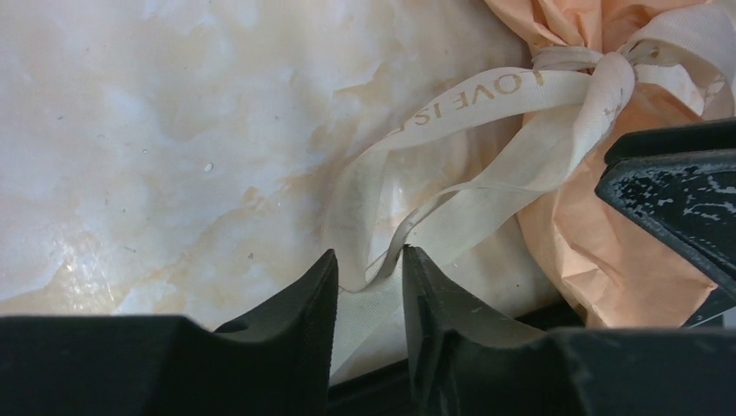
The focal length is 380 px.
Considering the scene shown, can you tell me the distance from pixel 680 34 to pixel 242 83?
6.52 inches

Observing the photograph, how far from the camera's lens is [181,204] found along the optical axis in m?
0.148

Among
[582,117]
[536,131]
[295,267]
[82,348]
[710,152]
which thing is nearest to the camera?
[82,348]

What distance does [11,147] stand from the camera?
13.0 centimetres

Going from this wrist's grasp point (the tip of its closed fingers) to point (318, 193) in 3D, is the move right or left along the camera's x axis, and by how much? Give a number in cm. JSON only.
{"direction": "left", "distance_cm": 2.5}

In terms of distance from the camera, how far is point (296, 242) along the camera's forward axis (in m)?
0.163

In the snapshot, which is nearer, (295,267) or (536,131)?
(536,131)

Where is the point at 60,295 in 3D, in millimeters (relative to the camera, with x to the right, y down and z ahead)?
(-117, 33, 138)

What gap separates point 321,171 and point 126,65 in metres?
0.083

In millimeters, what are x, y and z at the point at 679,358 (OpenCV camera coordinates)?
(26, 13, 32)

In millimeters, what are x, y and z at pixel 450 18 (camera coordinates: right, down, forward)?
(36, -89, 176)

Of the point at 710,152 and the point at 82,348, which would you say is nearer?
the point at 82,348

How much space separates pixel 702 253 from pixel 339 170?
12.7 cm

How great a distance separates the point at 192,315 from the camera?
153mm

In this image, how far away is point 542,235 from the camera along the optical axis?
15.8 cm

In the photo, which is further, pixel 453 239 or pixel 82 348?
pixel 453 239

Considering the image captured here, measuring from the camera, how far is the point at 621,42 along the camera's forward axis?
15.6cm

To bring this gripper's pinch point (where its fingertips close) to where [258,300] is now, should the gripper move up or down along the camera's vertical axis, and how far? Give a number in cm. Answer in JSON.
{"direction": "down", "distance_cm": 2.0}

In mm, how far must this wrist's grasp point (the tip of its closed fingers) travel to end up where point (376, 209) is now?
26

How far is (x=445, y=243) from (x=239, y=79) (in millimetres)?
112

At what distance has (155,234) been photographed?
14.6 centimetres

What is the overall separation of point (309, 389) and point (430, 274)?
0.051 metres

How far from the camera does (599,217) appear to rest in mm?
160

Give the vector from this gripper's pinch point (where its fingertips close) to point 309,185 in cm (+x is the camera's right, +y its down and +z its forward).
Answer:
(-2.8, -2.9, 1.4)

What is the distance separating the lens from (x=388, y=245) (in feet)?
0.578

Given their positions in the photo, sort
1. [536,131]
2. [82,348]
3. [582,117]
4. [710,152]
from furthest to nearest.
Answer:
[536,131], [582,117], [710,152], [82,348]

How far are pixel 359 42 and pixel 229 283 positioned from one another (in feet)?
0.388
